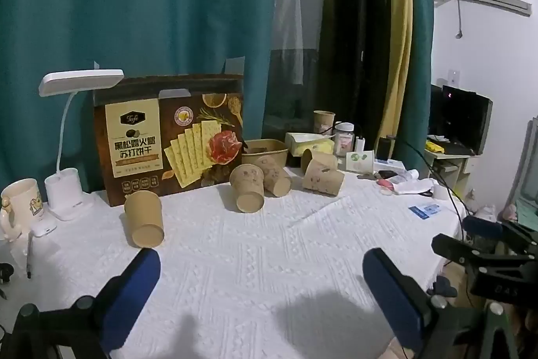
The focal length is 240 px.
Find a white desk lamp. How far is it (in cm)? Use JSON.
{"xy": [67, 201], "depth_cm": 39.7}
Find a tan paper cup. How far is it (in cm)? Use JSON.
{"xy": [144, 210], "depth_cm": 35.5}
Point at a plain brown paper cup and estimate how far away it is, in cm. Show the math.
Position in the image: (277, 182)
Edges: (267, 155), (282, 196)
Size in the image = √((282 - 267)² + (196 - 155)²) = 44 px
Actual size ≈ 10.1 cm
Distance = focal length × actual size / size in the image = 240 × 10.1 / 44 = 55.1 cm
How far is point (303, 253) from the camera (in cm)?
37.2
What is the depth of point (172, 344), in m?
0.209
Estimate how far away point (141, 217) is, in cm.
34.3
